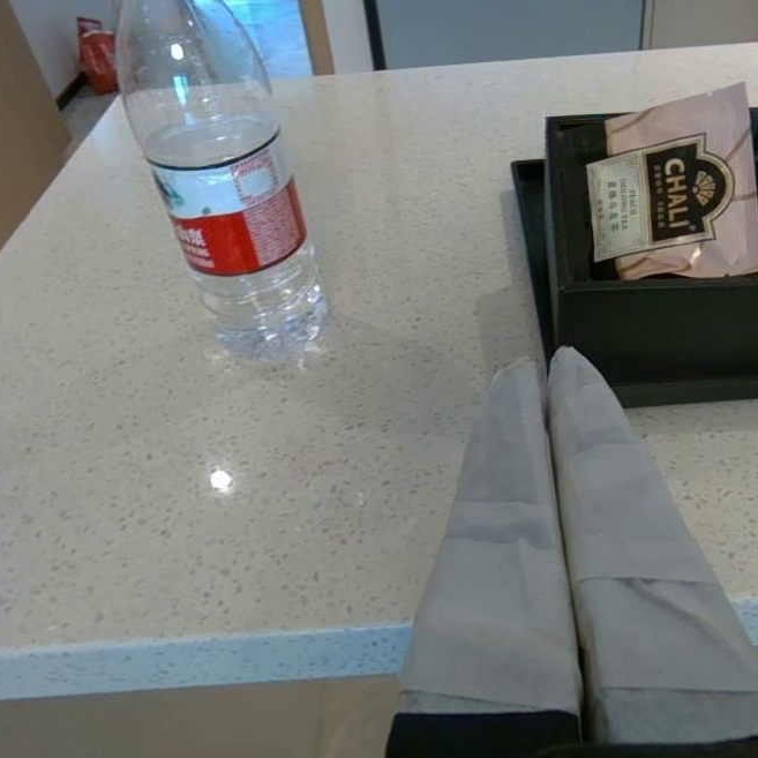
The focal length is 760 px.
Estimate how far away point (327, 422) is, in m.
0.376
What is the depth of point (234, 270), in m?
0.362
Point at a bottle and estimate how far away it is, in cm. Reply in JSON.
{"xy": [193, 79], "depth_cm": 30.5}
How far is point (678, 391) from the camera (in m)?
0.357
